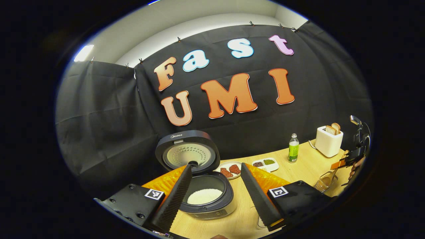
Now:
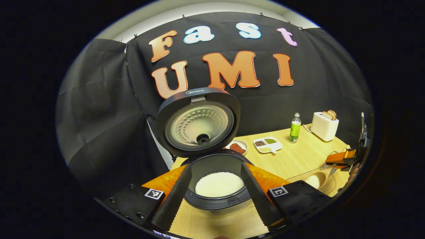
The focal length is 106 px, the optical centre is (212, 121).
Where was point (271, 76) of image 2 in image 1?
[268, 96]
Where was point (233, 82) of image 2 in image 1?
[231, 108]
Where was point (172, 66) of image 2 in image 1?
[177, 96]
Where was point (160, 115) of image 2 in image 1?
[156, 150]
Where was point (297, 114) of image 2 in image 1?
[293, 135]
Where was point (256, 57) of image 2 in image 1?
[251, 78]
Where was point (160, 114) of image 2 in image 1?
[156, 149]
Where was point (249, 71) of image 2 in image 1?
[245, 95]
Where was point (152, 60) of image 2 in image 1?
[159, 89]
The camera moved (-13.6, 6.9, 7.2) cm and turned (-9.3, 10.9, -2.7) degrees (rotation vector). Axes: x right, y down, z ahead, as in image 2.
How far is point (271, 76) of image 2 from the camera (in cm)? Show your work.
Same point in image 1: (268, 96)
Lens distortion: too large to triangulate
Depth ≈ 57.6 cm
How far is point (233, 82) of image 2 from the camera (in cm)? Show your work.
Same point in image 1: (231, 108)
Lens distortion: too large to triangulate
Depth ≈ 64.4 cm
